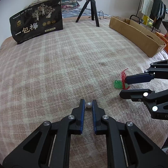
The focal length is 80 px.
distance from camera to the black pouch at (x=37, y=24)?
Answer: Around 21.4 cm.
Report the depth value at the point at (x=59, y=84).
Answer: Around 14.0 cm.
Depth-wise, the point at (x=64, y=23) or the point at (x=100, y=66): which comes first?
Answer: The point at (x=100, y=66).
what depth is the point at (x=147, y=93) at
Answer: Around 8.5 cm.
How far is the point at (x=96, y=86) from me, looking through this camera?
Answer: Around 14.0 cm.
